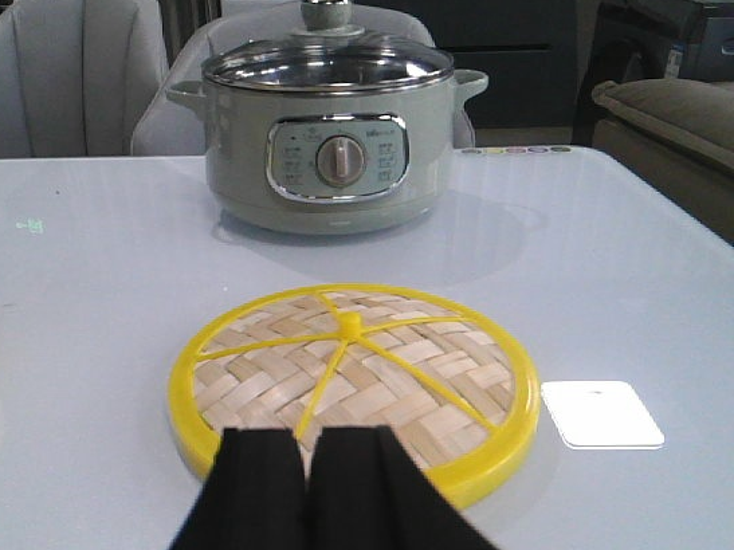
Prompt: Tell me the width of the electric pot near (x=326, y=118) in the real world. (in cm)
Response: 25.8

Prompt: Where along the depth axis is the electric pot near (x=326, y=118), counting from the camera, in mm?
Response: 537

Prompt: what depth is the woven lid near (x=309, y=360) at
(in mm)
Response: 379

